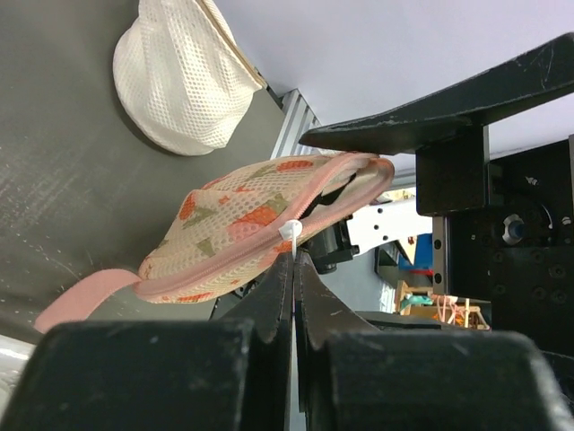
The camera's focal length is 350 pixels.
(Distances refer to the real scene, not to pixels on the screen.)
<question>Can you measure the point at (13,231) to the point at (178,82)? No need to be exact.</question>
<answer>Approximately 202 millimeters</answer>
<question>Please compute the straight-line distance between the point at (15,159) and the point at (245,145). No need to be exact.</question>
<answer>Approximately 303 millimeters</answer>
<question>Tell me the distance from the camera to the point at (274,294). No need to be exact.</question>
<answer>Approximately 96 millimeters</answer>
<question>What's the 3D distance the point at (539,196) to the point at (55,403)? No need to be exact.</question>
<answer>Approximately 192 millimeters</answer>
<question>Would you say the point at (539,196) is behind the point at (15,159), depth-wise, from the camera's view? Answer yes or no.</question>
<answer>No</answer>
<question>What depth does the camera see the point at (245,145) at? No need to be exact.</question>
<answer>Approximately 544 millimeters</answer>
